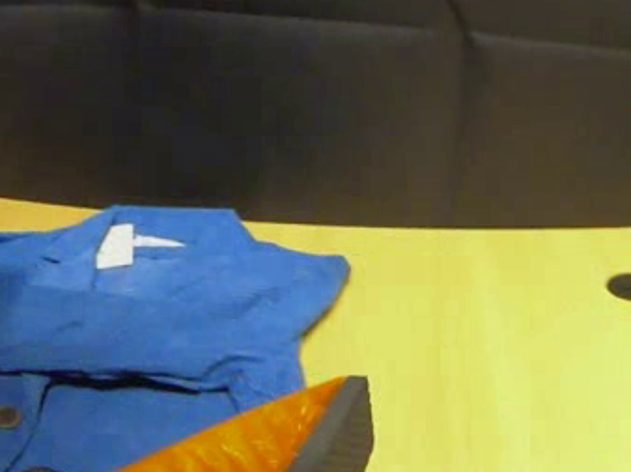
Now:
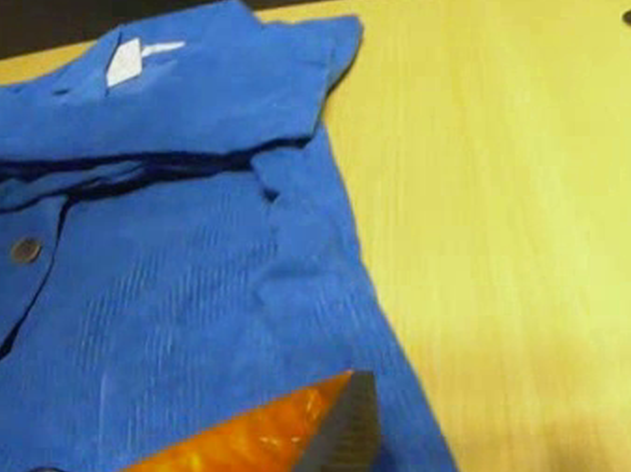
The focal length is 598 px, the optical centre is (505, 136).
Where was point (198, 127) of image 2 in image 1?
[180, 340]
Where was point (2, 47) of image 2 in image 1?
[3, 192]
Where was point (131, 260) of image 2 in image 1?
[102, 466]
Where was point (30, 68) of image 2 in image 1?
[28, 220]
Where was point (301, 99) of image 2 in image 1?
[281, 334]
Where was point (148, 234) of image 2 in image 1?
[120, 444]
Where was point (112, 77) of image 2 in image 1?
[103, 259]
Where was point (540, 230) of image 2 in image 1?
out of view
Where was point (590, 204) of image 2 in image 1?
out of view
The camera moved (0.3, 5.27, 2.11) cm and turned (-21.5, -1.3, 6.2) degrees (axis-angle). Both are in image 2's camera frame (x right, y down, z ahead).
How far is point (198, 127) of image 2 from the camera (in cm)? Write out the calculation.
Same point in image 1: (180, 340)
Lens distortion: too large to triangulate
Depth by eye: about 32.5 cm
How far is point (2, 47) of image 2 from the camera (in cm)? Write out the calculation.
Same point in image 1: (3, 192)
Lens distortion: too large to triangulate
Depth by eye: about 52.9 cm
